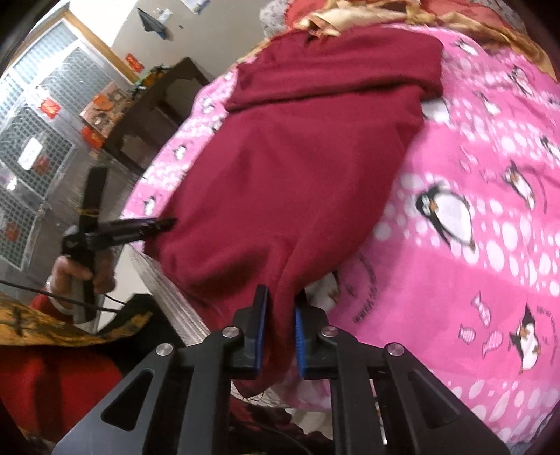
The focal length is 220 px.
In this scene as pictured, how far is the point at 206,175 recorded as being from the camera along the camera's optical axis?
0.285m

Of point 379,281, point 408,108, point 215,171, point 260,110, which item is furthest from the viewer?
point 260,110

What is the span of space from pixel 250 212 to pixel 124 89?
2.688 metres

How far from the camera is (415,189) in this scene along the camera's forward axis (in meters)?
0.140

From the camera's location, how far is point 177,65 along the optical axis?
1.245 metres

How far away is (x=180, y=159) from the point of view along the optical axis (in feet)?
1.332

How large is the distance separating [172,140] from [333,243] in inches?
20.82

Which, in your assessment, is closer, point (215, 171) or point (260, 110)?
point (215, 171)

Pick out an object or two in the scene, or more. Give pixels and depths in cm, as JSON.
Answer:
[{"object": "garment", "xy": [298, 158], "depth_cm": 20.8}]

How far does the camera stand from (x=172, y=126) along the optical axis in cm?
218.4

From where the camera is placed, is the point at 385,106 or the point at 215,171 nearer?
the point at 385,106

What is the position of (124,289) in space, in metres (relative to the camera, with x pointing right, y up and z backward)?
(-1.399, -0.483, -1.508)

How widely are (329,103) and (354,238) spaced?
0.204m

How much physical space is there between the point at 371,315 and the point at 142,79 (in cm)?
224.3

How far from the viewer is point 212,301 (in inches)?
7.05

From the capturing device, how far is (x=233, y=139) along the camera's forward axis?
29.9 centimetres

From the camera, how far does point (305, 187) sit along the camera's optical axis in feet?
0.612

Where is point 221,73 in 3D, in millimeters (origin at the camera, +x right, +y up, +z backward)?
(-515, 1402, -1431)
